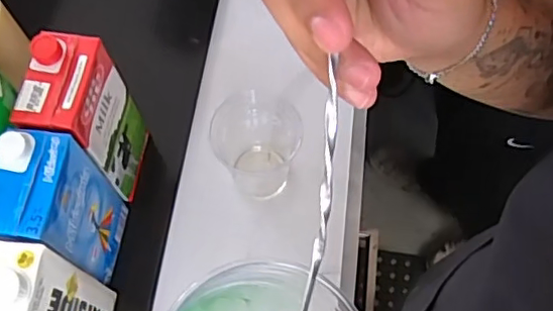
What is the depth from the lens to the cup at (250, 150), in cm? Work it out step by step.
Opposite edges: (257, 89), (257, 199)
True size parallel to the image plane ≈ 12.6 cm
Size in pixels = 199 - 89 = 110 px
Focal length ≈ 590 px
Distance from the camera = focal length * true size / size in pixels = 590 * 12.6 / 110 = 67.6 cm
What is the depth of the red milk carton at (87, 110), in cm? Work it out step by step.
Opposite edges: (41, 31), (130, 201)
True size parallel to the image plane ≈ 19.7 cm
Size in pixels = sqrt((130 - 41)^2 + (201 - 31)^2) = 192 px
Distance from the camera = focal length * true size / size in pixels = 590 * 19.7 / 192 = 60.5 cm
